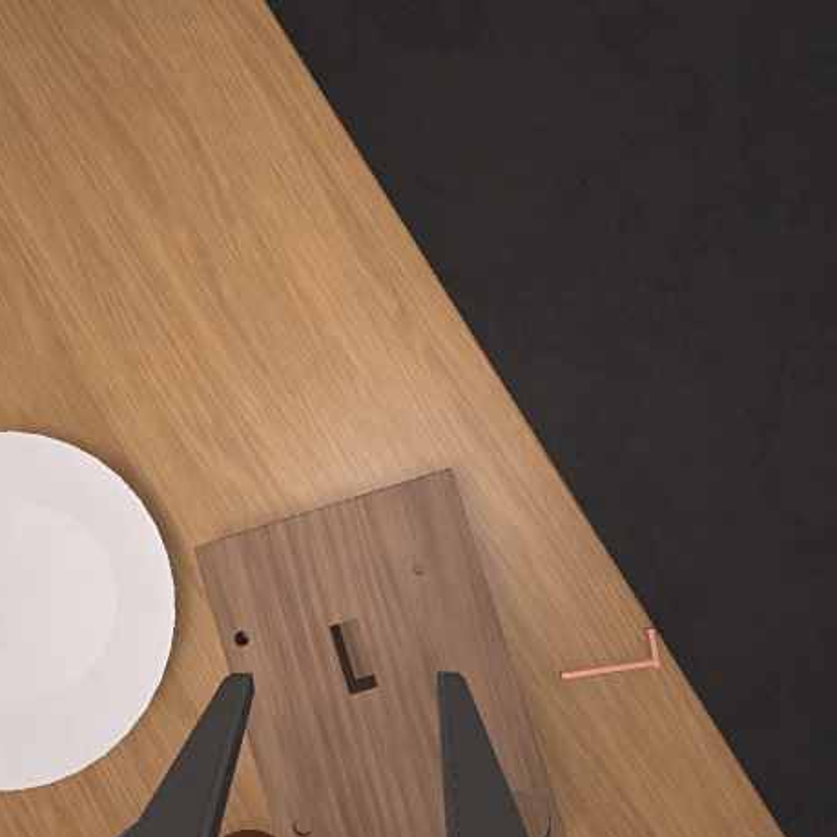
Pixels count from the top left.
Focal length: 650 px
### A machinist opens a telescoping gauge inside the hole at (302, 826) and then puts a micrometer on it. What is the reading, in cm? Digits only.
1

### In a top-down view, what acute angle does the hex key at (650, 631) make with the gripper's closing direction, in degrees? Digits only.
9

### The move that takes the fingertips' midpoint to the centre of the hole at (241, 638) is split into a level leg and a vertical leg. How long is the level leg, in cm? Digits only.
10

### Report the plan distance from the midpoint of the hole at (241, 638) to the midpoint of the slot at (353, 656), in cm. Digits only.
6

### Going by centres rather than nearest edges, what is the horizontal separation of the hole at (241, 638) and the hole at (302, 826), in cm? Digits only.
10

